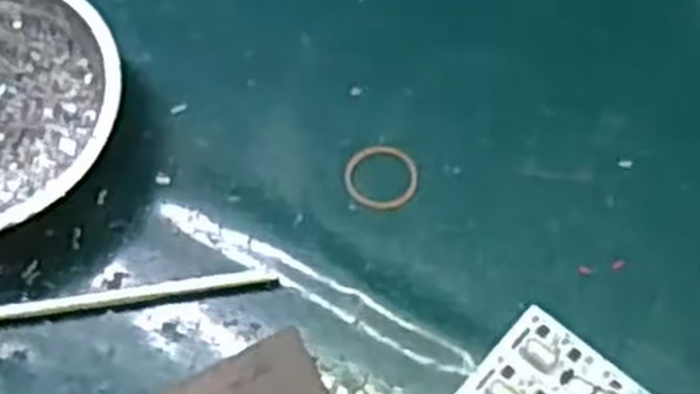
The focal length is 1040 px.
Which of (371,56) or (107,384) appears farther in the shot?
(371,56)

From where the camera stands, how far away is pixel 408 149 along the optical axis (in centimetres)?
45.7

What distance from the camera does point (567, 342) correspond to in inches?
16.44

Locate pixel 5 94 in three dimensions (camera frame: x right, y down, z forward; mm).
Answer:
(-157, -47, 474)

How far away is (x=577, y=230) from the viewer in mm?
439

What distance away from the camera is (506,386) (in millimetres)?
409

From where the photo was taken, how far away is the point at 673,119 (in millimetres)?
455

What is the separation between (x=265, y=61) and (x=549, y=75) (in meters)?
0.129

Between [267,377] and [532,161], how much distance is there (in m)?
0.148

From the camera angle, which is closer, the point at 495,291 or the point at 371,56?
the point at 495,291

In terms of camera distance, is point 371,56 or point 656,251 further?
point 371,56

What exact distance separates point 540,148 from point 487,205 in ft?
0.117

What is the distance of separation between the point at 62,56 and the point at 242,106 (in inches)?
3.37

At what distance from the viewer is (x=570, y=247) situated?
17.15 inches

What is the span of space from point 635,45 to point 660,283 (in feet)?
0.370

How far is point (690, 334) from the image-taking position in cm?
41.9

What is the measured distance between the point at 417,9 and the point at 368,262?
0.125 meters

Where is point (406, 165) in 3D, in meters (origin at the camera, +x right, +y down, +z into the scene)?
(0.025, -0.014, 0.454)

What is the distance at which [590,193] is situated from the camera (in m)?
0.444

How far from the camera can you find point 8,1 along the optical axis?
18.43 inches

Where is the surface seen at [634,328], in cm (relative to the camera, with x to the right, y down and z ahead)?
(11.5, 5.3, 42.1)
